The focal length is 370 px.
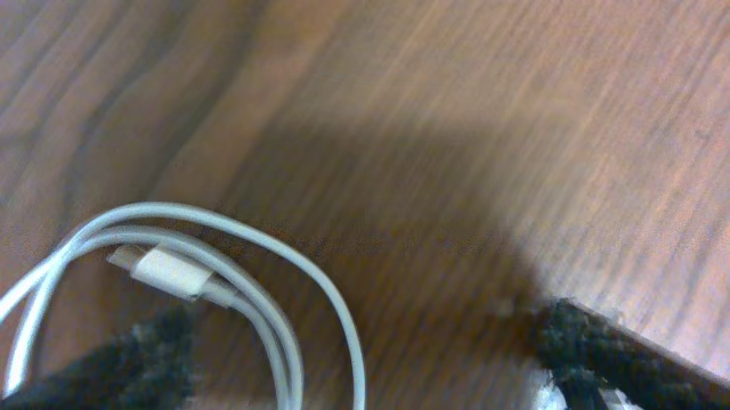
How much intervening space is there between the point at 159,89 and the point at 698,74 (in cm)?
14.6

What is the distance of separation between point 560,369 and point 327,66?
0.310ft

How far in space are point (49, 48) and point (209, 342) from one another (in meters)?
0.095

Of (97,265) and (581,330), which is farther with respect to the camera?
(97,265)

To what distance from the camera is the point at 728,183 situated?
9.5cm

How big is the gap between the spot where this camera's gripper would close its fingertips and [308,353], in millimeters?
15

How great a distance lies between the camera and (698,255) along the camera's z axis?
3.74 inches

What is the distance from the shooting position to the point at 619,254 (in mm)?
96

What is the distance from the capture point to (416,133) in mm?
99

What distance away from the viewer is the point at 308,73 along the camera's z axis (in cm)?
10.1

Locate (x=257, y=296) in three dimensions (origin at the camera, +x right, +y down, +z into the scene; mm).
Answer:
(-27, 25, 97)

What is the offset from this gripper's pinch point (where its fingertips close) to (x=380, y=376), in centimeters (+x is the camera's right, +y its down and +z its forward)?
(0.5, 1.1, 0.2)

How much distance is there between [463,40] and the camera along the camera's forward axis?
99 mm

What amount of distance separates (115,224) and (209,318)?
0.120ft

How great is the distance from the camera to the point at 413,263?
0.098 m

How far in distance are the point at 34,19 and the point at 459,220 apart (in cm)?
13.2

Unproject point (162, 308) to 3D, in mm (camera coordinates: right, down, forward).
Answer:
(-54, 29, 100)

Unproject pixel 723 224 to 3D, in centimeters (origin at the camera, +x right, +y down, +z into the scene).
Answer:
(9.4, 0.6, 9.5)

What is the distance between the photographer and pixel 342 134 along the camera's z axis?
10.0cm

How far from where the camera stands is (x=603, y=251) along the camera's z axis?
0.315ft

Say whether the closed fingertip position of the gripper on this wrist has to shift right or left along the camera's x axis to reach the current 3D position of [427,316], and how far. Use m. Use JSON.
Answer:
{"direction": "right", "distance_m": 0.017}

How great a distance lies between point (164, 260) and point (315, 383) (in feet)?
0.168
